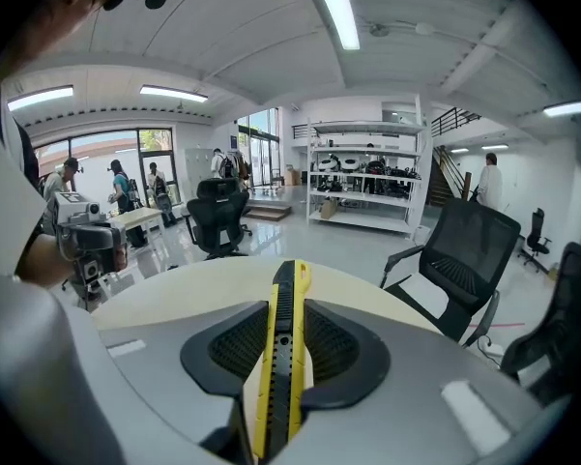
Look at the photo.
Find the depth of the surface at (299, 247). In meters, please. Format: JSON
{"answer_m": 2.18}
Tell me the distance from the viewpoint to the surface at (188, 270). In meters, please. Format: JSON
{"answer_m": 0.46}
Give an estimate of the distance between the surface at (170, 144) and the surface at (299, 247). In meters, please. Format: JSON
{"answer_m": 4.29}
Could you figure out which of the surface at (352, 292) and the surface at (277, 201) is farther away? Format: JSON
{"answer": "surface at (277, 201)"}
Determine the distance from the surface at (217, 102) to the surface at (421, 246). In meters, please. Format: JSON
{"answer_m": 4.55}
